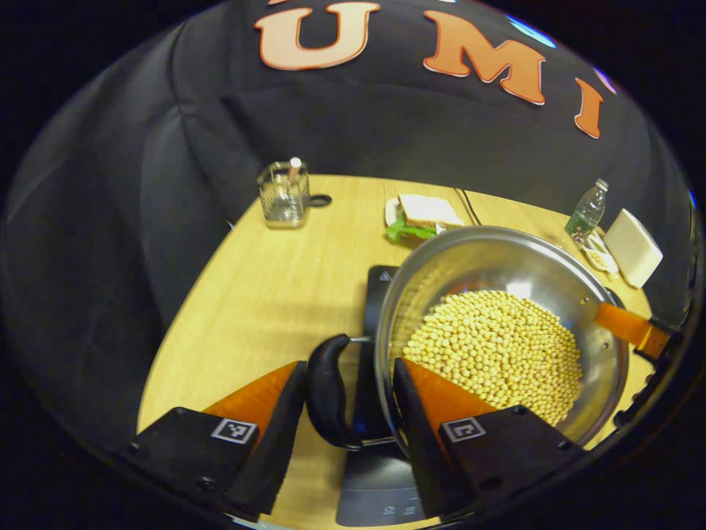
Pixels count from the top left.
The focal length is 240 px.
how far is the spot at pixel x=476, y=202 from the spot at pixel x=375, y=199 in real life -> 282 millimetres
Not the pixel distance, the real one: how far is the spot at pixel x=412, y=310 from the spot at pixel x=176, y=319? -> 319 millimetres
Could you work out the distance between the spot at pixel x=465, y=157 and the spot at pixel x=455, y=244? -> 539 millimetres
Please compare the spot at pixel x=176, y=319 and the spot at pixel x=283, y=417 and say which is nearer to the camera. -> The spot at pixel x=283, y=417
